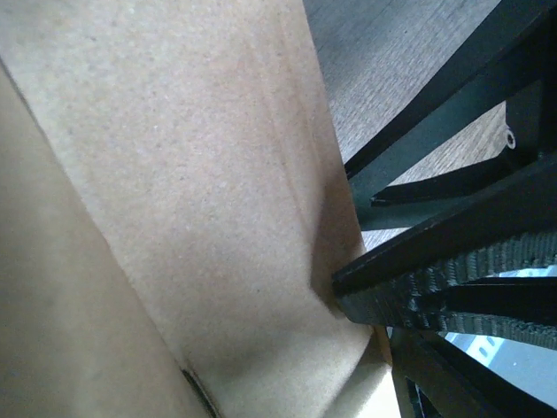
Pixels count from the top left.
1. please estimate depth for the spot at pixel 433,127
Roughly 0.082 m.
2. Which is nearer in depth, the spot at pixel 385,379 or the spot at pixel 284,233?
The spot at pixel 284,233 is nearer the lens.
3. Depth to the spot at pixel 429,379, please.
I'd estimate 0.068 m.
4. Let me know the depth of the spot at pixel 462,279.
0.060 m.
